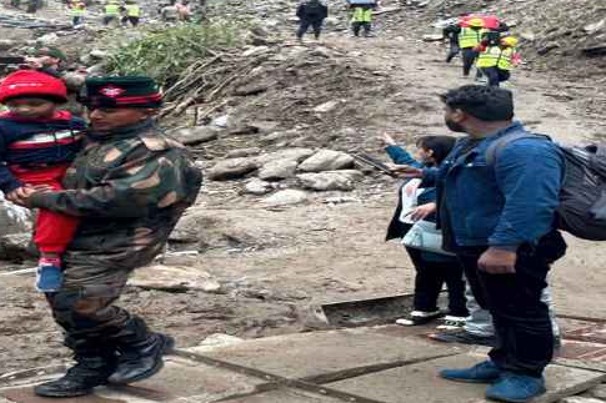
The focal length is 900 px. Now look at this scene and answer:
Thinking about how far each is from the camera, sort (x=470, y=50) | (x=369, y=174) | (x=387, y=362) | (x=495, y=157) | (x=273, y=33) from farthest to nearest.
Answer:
(x=273, y=33) → (x=470, y=50) → (x=369, y=174) → (x=387, y=362) → (x=495, y=157)

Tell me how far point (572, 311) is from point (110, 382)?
3563 millimetres

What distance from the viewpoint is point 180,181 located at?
3.67 m

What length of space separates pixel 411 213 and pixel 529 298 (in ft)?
5.32

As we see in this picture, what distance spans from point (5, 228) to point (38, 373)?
4.11 metres

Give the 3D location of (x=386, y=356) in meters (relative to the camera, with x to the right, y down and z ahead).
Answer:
(0.41, 0.77, 4.58)

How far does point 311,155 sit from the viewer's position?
36.6 ft

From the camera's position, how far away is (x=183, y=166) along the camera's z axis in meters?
3.70

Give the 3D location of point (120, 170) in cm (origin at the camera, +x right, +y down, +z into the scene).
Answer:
(-72, -12, 353)

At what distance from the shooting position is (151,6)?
2912cm

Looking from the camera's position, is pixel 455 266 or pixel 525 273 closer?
pixel 525 273

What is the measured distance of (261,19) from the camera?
82.9ft

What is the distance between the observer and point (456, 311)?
547cm

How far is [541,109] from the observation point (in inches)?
518

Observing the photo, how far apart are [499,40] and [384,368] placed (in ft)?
36.2

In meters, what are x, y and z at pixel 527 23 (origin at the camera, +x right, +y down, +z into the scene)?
(4.65, -3.71, 18.82)

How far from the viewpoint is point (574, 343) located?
15.9 ft

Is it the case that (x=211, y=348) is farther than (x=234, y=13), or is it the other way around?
(x=234, y=13)

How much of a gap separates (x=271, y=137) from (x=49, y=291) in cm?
880

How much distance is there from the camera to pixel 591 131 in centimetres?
1180

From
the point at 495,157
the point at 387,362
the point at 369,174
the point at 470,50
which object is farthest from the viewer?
the point at 470,50

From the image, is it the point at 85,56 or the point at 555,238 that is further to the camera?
the point at 85,56

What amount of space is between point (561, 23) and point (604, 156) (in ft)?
48.9
